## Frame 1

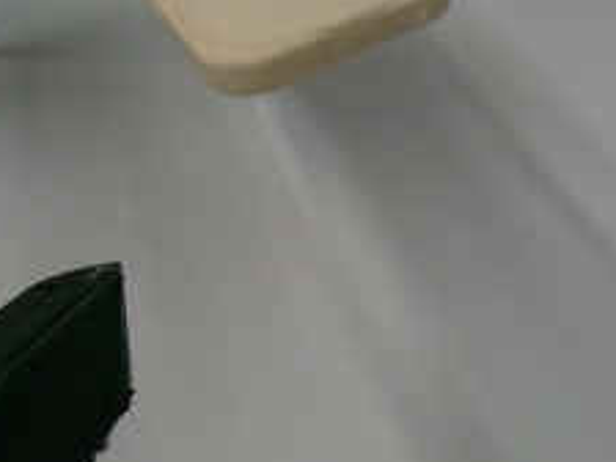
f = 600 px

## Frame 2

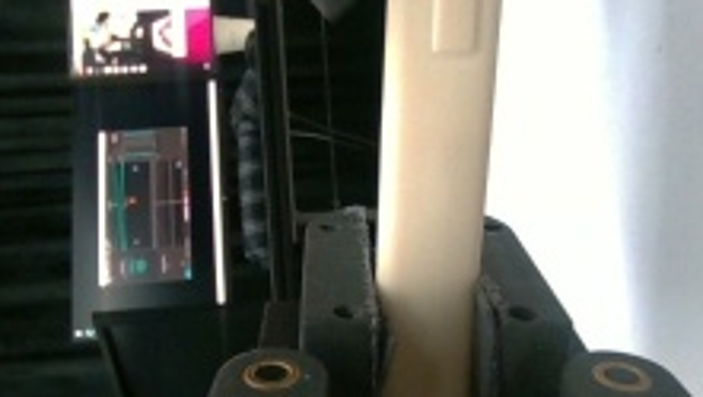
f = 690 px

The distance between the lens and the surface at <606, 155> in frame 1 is 28 cm.
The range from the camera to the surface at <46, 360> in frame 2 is 179 cm.
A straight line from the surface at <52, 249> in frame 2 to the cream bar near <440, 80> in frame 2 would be 194 cm long.
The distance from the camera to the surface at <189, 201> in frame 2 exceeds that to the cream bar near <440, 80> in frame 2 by 152 cm.
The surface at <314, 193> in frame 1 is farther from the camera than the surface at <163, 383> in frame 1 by 4 cm.
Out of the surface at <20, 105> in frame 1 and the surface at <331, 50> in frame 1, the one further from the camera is the surface at <20, 105> in frame 1.
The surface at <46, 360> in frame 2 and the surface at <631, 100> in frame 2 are 187 cm apart.
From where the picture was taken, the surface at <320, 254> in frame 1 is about 29 cm away.
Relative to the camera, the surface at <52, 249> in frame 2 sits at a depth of 184 cm.
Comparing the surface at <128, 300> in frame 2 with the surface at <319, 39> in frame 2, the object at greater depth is the surface at <319, 39> in frame 2.
